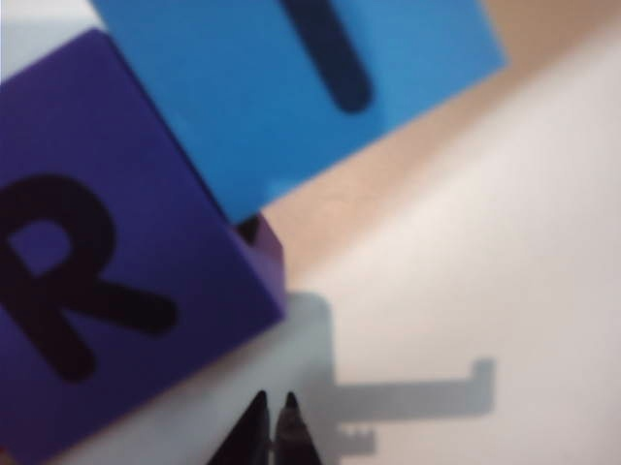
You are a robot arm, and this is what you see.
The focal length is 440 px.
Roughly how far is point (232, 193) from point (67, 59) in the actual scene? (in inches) Roughly 1.1 in in a straight line.
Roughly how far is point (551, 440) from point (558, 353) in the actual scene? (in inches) Roughly 1.2 in in a straight line.
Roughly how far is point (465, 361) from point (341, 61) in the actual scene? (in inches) Roughly 4.0 in in a straight line.
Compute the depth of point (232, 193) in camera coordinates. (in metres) Maybe 0.067 m.
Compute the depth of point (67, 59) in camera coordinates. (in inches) It's about 2.4 in away.
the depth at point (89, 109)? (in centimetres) Point (89, 109) sits about 6.3 cm away.
